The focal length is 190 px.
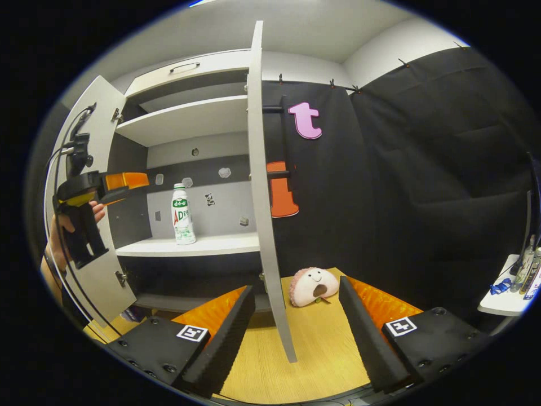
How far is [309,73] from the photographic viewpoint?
109.1cm

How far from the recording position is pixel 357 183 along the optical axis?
0.937 m

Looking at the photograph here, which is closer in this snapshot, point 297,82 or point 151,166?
point 151,166

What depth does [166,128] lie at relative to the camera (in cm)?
51.4

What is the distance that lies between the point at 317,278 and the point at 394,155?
84.0 centimetres

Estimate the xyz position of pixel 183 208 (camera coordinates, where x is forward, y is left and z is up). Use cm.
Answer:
(53.6, 28.1, -1.8)

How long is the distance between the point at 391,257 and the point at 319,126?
961 mm

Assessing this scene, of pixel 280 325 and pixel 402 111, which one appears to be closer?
pixel 280 325

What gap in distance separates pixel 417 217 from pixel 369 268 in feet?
1.641

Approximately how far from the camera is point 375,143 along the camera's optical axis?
2.909 ft

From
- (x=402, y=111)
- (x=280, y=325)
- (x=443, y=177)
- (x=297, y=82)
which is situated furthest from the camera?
(x=297, y=82)

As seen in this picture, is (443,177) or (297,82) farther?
(297,82)

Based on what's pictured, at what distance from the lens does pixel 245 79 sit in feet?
1.614

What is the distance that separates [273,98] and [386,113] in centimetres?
67.0

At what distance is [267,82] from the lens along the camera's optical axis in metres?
0.914

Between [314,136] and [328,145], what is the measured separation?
9.8cm

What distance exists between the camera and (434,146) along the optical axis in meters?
0.537

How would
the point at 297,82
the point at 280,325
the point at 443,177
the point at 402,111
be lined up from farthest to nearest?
1. the point at 297,82
2. the point at 402,111
3. the point at 443,177
4. the point at 280,325

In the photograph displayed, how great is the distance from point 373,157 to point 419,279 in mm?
859

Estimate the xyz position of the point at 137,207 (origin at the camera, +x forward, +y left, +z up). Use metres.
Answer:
(0.590, 0.547, -0.015)

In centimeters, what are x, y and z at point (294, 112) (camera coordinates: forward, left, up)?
(89.7, -12.1, 58.3)

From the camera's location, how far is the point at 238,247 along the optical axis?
1.512 ft

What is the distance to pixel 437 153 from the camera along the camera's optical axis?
1.759ft
